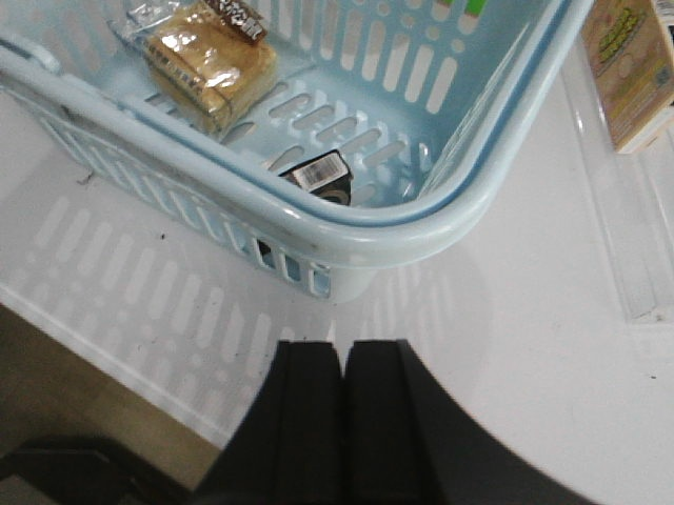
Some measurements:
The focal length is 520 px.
Prompt: Which lies at a shorter distance from the camera: the point at (668,60) or the large light-blue slotted plastic basket at pixel (442,226)? Use a full sentence.
Response: From the camera's viewpoint, the closer of the point at (668,60) and the large light-blue slotted plastic basket at pixel (442,226) is the large light-blue slotted plastic basket at pixel (442,226).

Prompt: What is the depth value of the point at (97,216)? Use a full sentence.
Response: Seen from the camera, the point at (97,216) lies at a depth of 14.9 inches.

Prompt: What's the distance between the large light-blue slotted plastic basket at pixel (442,226) and the point at (126,180)? Use a full sentence.
Response: Measured in 3D, the distance from the large light-blue slotted plastic basket at pixel (442,226) to the point at (126,180) is 9.3 inches.

Prompt: How far is the point at (657,382) from me, looking through this camera? Use a full sentence.
Response: The distance from the camera to the point at (657,382) comes out to 14.1 inches.

Prompt: camera to the point at (190,235) distance pls
Use a full sentence.
Response: The point at (190,235) has a depth from the camera of 14.9 inches.

Prompt: What depth does the camera see the point at (225,321) at? Use a full sentence.
Response: The distance from the camera to the point at (225,321) comes out to 14.0 inches.

Prompt: Please give distance of the point at (190,235) from the point at (171,43). Use a full sentence.
Response: Between the point at (190,235) and the point at (171,43), the distance is 5.4 inches.

Prompt: Find the distance between the point at (126,180) and the camera. Use a full sentence.
Response: The point at (126,180) is at a depth of 13.5 inches.

